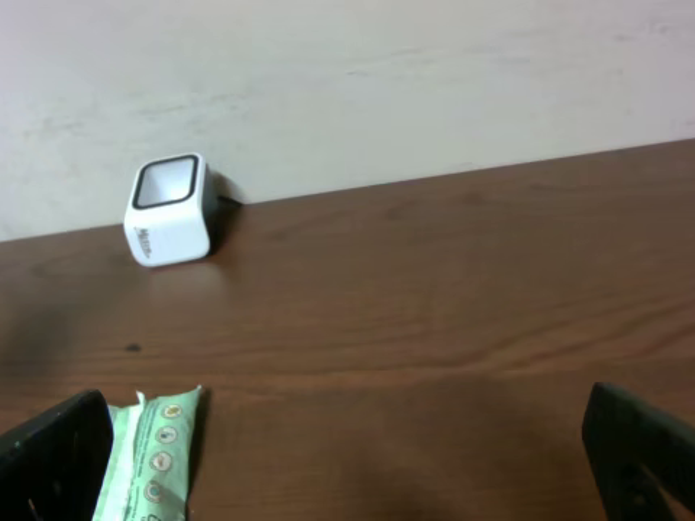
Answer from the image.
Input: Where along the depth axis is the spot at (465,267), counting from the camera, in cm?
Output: 42.0 cm
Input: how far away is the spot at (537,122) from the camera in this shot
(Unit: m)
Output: 0.562 m
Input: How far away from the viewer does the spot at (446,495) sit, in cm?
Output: 24.7 cm
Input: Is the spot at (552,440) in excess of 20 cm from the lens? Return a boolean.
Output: true
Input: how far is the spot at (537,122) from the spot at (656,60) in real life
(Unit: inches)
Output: 5.3 in
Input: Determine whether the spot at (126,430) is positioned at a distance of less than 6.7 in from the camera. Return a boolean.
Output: false
